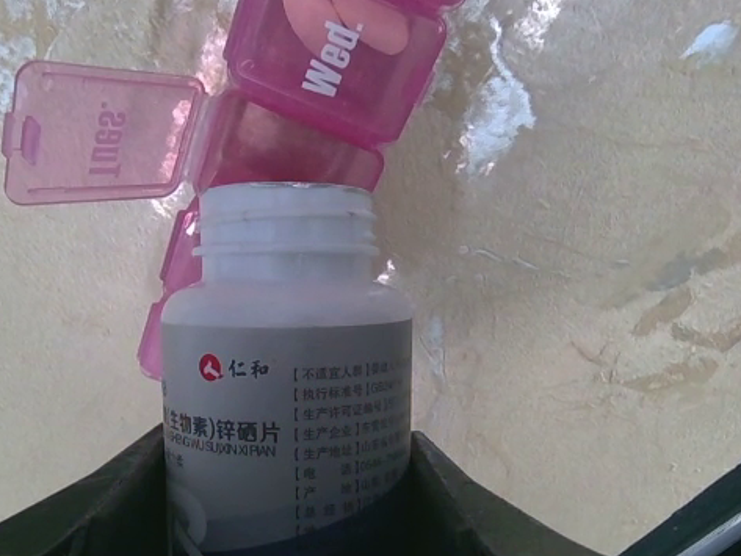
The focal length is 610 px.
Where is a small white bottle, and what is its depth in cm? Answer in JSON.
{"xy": [287, 350], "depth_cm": 10.3}
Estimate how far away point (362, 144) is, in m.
0.132
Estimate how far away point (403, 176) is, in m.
0.157
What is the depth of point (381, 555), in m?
0.114
